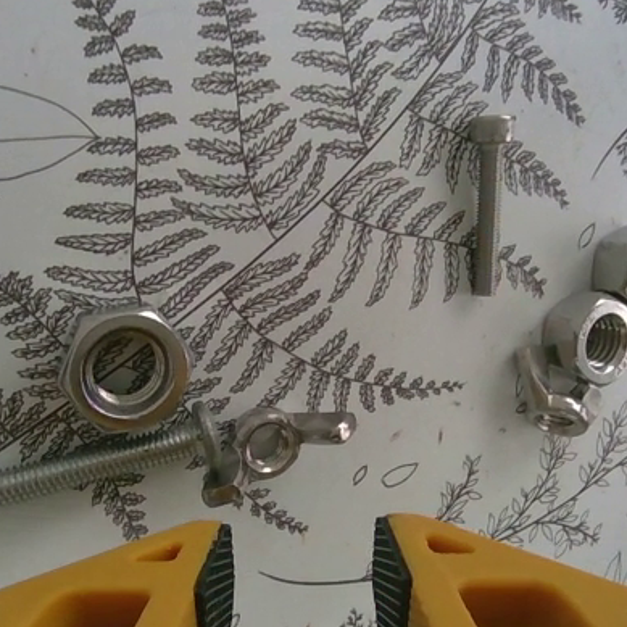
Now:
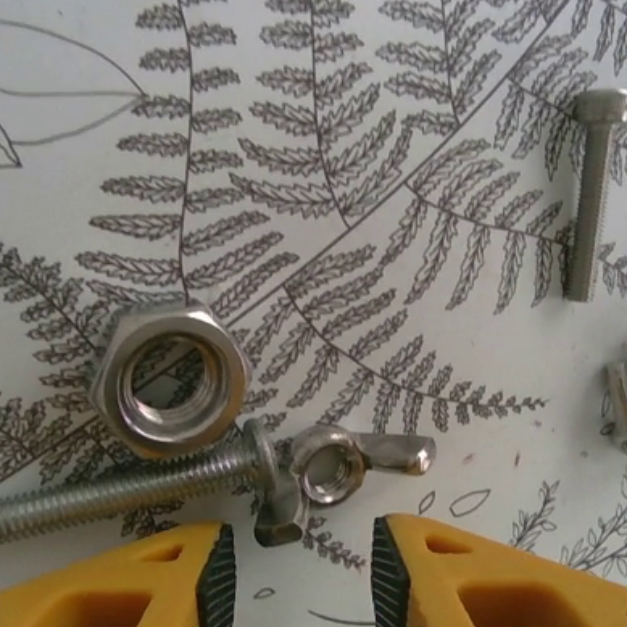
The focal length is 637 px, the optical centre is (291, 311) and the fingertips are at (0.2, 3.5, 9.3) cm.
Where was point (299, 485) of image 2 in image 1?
[241, 457]
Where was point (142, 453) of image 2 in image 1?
[104, 430]
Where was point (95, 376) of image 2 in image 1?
[62, 368]
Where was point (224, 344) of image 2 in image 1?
[169, 337]
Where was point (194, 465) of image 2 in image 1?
[149, 441]
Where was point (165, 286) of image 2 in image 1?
[120, 292]
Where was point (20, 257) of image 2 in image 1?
out of view
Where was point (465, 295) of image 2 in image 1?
[382, 293]
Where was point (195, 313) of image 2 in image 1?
[144, 312]
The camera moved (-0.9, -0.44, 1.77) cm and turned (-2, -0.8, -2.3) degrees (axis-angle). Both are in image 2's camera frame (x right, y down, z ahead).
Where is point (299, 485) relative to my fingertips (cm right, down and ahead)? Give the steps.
In image 1: (241, 457)
Lens distortion: small
With the camera's turn undone = (241, 457) rotated by (2, 0.8, 2.3) degrees = (245, 432)
Parallax in x = 245 − 299 = -54 px
Pixels from centre = 245 − 291 = -46 px
Depth = (focal length × move right − pixels from centre × move ahead) ÷ parallax = (637 × (-0.9) − (-46) × 1.77) ÷ (-54) = (-573.3 − (-81.42)) ÷ (-54) = -491.88 ÷ (-54) = 9.1 cm
Right of the camera = (x − centre x) × depth ÷ focal length = (299 − 291) × 9.1 ÷ 637 = 0.1 cm
Down from the camera = (y − centre y) × depth ÷ focal length = (485 − 311) × 9.1 ÷ 637 = 2.5 cm
From the fingertips = (right, down, depth) − fingertips = (0.1, 2.5, 9.1) − (0.2, 3.5, 9.3) = (-0.1, -1.0, -0.2) cm
Between the fingers? yes
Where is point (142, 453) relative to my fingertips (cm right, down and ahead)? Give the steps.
In image 1: (104, 430)
Lens distortion: small
With the camera's turn undone = (104, 430) rotated by (2, 0.8, 2.3) degrees = (111, 399)
Parallax in y = 399 − 453 = -54 px
Pixels from centre = 399 − 311 = 88 px
Depth = (focal length × move down − pixels from centre × move ahead) ÷ parallax = (637 × (-0.44) − 88 × 1.77) ÷ (-54) = (-280.28 − 155.76) ÷ (-54) = -436.04 ÷ (-54) = 8.1 cm
Right of the camera = (x − centre x) × depth ÷ focal length = (142 − 291) × 8.1 ÷ 637 = -1.9 cm
Down from the camera = (y − centre y) × depth ÷ focal length = (453 − 311) × 8.1 ÷ 637 = 1.8 cm
From the fingertips = (right, down, depth) − fingertips = (-1.9, 1.8, 8.1) − (0.2, 3.5, 9.3) = (-2.1, -1.7, -1.2) cm
Between the fingers? no
